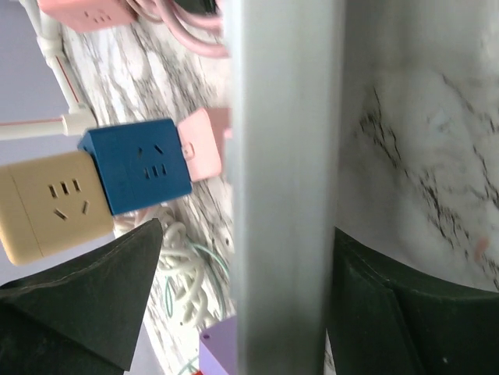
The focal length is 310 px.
Prompt: In standard image coordinates, where y grows downward, which of the plug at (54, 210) or the pink adaptor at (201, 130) has the smaller y value?
(A) the pink adaptor
(B) the plug
Response: (A)

Prompt: If the plug were shoved straight away from the pink adaptor, which way would it slide in the camera's view, left or right?
(A) right
(B) left
Response: (B)

Prompt: Someone named the side of the pink adaptor that the plug is on and got it right. Which side did they name, right or left?
(A) right
(B) left
Response: (B)

